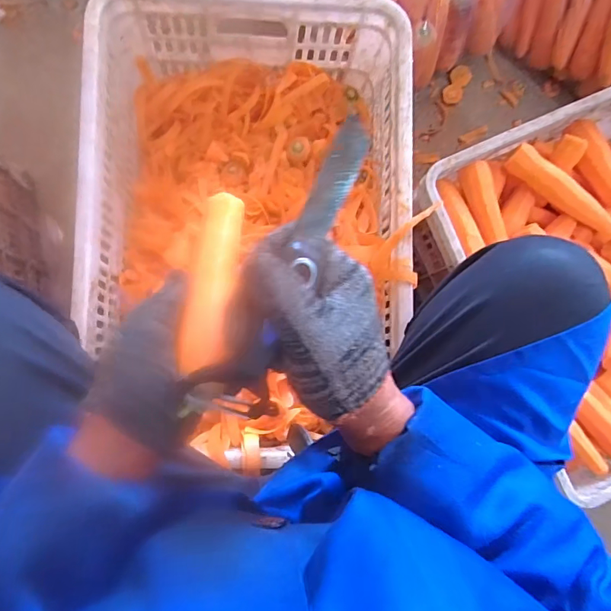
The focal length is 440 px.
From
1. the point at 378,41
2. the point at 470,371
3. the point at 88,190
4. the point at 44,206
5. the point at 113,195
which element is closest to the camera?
the point at 470,371

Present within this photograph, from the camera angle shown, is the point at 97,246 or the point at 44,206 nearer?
the point at 97,246

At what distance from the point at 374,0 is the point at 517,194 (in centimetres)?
34.5

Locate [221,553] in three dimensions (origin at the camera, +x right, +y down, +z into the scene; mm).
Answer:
(-49, 143, 241)

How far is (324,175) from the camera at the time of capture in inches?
27.48

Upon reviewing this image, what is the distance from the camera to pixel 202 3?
61.0 cm

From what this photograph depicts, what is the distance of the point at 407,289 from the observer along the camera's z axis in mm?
569

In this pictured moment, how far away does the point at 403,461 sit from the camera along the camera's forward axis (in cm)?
27.5

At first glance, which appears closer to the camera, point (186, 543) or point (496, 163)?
point (186, 543)

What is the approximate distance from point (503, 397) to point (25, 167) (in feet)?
3.002

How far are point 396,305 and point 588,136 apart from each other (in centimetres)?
41.6

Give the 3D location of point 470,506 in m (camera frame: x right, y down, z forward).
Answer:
(0.103, 0.129, 0.279)

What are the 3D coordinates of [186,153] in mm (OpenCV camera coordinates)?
(-200, -246, 736)

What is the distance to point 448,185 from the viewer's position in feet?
2.262

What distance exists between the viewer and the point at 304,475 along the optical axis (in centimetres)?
37.1

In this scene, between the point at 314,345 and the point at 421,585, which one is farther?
the point at 314,345

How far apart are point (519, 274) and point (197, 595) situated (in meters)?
0.352

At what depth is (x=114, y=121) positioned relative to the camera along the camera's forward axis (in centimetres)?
62.7

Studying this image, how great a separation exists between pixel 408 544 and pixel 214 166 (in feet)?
2.084

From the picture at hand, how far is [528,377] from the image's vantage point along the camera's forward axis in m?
0.376

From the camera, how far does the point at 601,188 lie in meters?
0.711

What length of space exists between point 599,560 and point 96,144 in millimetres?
641

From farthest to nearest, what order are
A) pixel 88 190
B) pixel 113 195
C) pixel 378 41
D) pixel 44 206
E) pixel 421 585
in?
pixel 44 206, pixel 378 41, pixel 113 195, pixel 88 190, pixel 421 585
